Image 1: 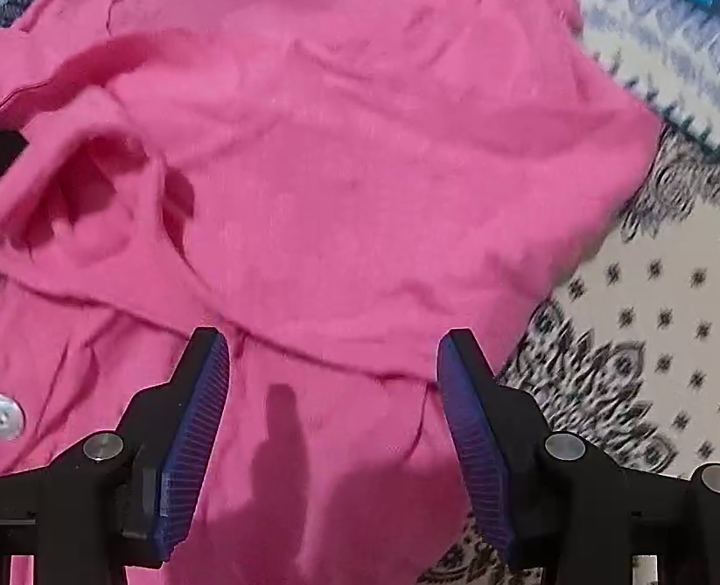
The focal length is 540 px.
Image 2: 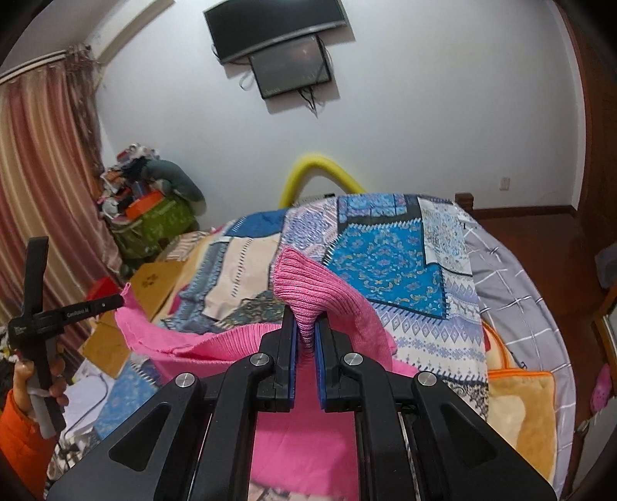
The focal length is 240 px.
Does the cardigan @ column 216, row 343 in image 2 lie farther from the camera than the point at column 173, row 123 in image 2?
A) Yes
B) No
B

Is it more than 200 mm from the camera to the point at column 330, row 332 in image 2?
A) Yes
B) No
B

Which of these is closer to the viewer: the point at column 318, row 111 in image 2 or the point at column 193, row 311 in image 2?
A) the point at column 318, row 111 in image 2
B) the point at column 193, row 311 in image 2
B

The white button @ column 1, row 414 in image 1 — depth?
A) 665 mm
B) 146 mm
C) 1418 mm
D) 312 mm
B

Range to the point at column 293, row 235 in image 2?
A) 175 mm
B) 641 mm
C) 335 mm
B

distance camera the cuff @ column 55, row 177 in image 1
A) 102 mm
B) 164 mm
B

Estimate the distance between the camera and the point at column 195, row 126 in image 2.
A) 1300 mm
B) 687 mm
A

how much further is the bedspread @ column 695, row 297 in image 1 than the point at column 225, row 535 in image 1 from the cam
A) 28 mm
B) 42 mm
B

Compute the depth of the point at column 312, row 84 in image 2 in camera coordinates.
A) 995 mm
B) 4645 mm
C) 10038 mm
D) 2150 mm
A

